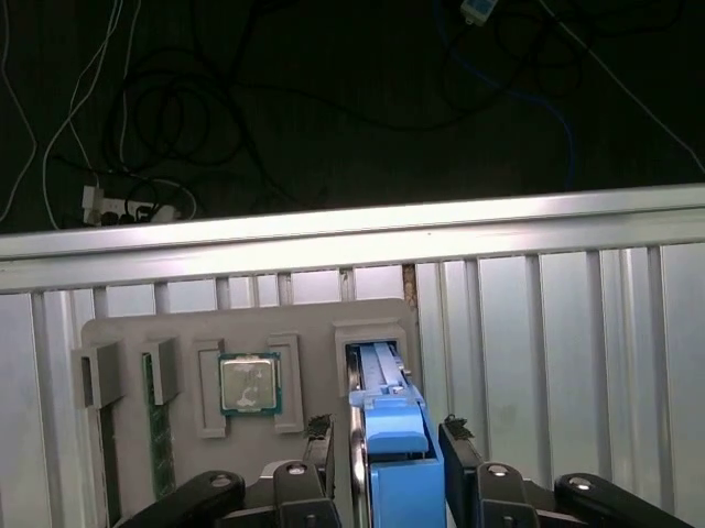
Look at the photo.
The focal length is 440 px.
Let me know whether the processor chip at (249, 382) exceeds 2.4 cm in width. yes
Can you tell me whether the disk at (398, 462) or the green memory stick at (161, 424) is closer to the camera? the disk
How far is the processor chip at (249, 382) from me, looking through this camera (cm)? 25.5 cm
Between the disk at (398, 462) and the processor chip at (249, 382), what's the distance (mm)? 155 mm
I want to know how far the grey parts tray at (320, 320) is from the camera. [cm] 26.8 cm
